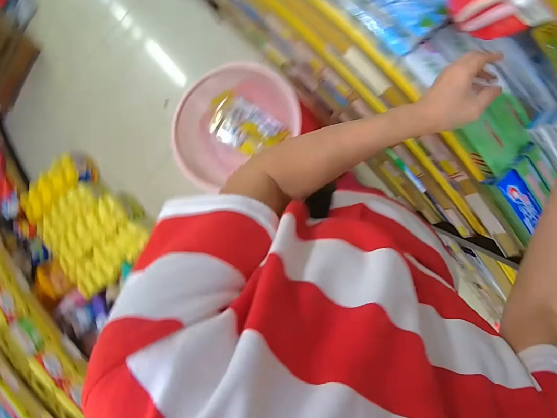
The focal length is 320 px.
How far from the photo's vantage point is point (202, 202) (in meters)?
0.261

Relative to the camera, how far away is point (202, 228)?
23.0 cm

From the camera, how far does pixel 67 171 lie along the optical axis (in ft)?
3.879

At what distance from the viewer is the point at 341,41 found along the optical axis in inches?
19.40

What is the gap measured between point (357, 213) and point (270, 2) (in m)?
0.520

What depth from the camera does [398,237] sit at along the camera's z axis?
0.346 meters

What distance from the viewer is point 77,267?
1.260 metres

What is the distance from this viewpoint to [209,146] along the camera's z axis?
2.811ft

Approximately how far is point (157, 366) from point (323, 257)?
0.136 meters

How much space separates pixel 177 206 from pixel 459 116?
0.989 ft

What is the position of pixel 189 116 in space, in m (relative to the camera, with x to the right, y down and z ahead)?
(-0.259, -0.261, 0.867)

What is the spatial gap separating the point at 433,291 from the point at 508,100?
14.26 inches

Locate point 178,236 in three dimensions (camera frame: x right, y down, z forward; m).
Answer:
(-0.075, 0.019, 0.231)

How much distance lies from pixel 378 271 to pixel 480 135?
34.0 cm

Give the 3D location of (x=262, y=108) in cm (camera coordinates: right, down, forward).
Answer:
(-4.8, -25.6, 79.2)

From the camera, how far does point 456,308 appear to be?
0.823ft

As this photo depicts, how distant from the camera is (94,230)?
1.207 meters
